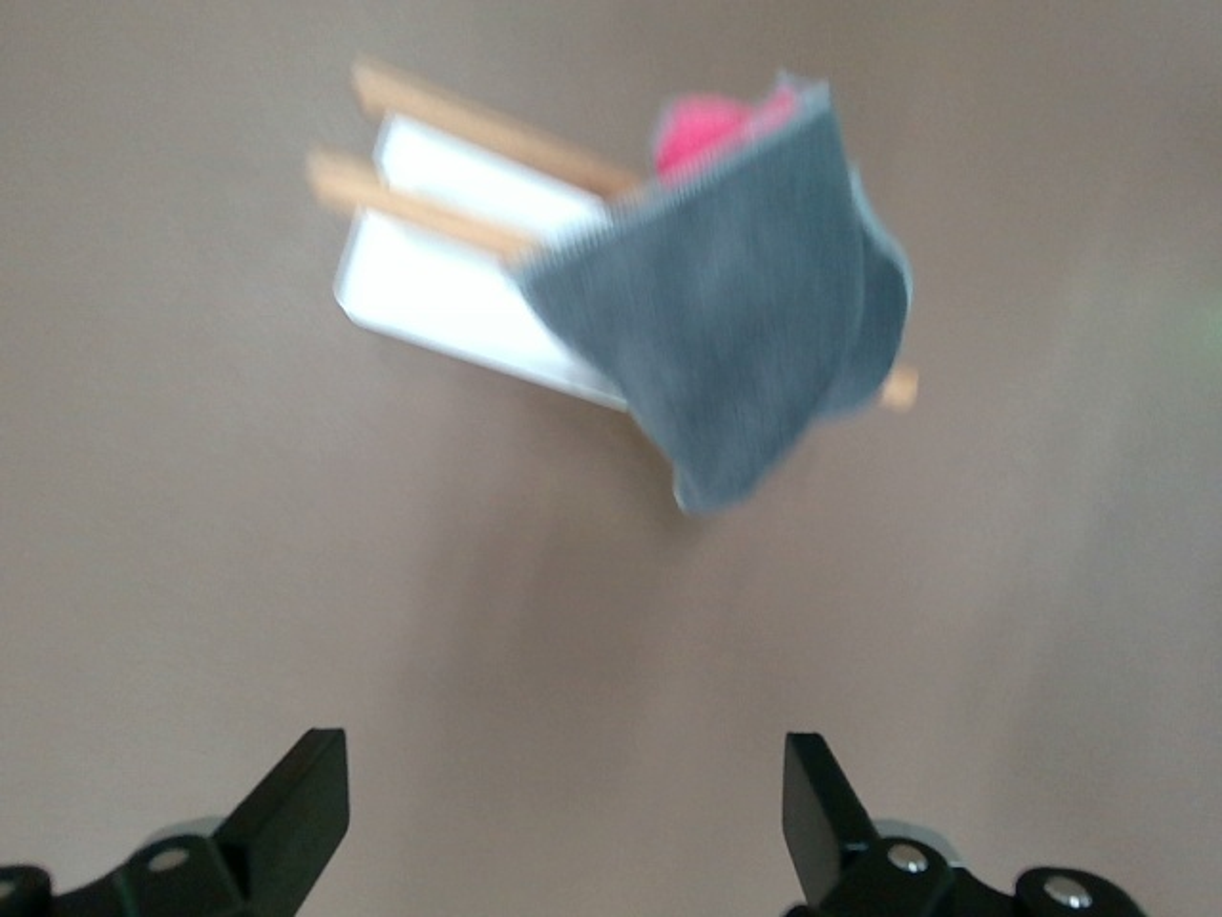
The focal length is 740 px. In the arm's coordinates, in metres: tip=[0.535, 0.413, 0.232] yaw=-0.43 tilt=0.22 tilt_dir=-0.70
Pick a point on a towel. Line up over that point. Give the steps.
Towel: at (739, 297)
Spot straight below the gripper: (502, 523)
Error right in the picture ~ 0.076 m
Error up in the picture ~ 0.105 m
Picture right, in the arm's axes = (cos(yaw), sin(yaw)) = (cos(-0.43), sin(-0.43)) = (0.909, -0.417)
Picture up, in the arm's axes = (-sin(yaw), cos(yaw)) = (0.417, 0.909)
Move = error right * picture right + error up * picture up = 0.076 * (0.909, -0.417) + 0.105 * (0.417, 0.909) = (0.113, 0.064) m
Goal = tip + move = (0.535, 0.413) + (0.113, 0.064) = (0.648, 0.477) m
Distance to move = sqrt(0.113**2 + 0.064**2) = 0.130 m
Lined up already (within 0.02 m)? 0.130 >= 0.02, so no
